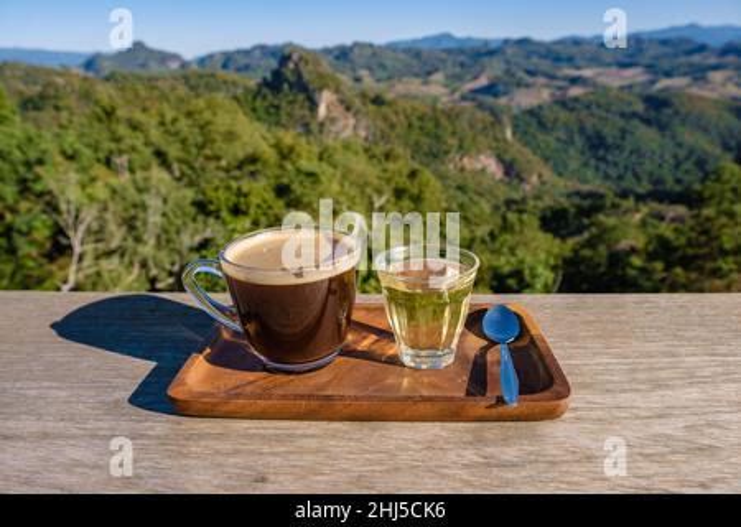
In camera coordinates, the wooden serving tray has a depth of 67cm.
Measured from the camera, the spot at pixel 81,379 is 69cm away.
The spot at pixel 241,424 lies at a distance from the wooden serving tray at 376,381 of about 10cm.
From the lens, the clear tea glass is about 69cm away.
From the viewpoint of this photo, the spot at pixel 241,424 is 63cm away.
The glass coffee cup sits 66cm from the camera.
